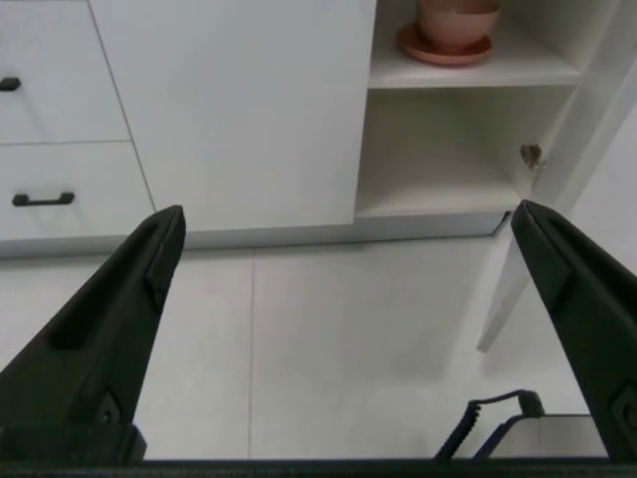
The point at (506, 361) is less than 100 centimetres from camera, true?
Yes.
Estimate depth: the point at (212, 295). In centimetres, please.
88.1 centimetres.
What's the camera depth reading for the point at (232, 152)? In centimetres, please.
75.1 centimetres.
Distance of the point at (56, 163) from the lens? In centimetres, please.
74.9 centimetres.
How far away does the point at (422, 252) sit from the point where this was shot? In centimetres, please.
95.7 centimetres.
